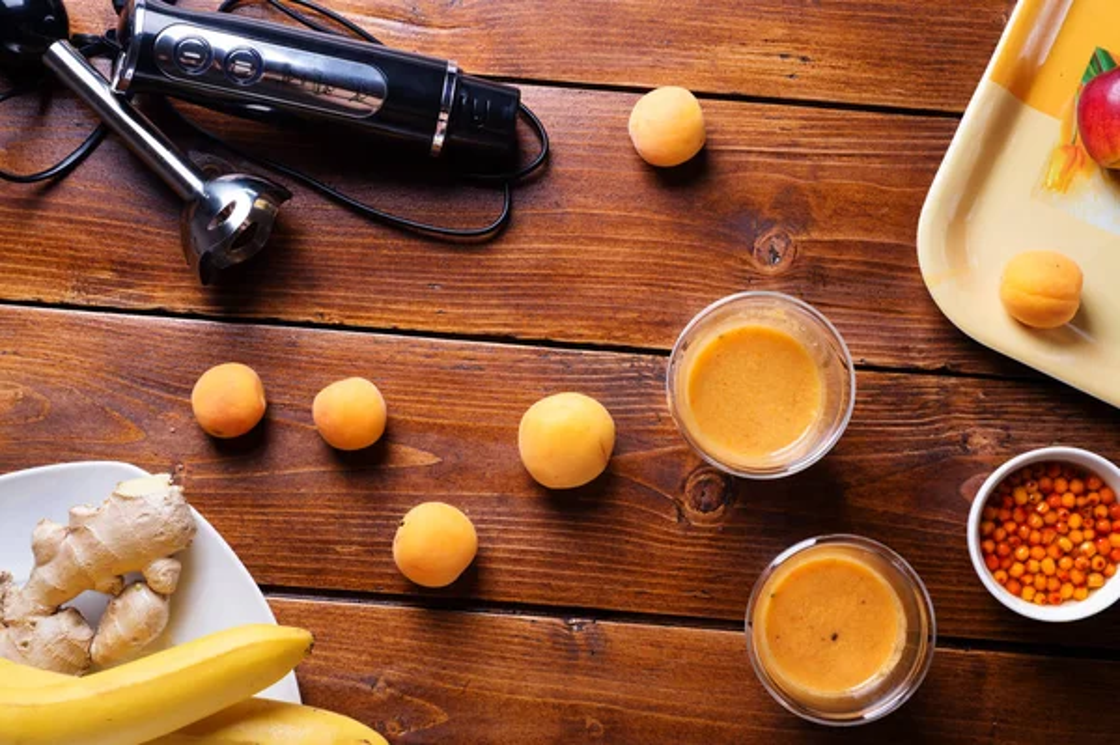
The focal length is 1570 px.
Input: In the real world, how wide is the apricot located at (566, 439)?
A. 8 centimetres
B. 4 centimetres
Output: B
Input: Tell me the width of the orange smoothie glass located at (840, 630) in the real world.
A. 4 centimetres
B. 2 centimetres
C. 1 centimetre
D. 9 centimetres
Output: D
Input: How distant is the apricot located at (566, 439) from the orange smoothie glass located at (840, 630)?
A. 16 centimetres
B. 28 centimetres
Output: A
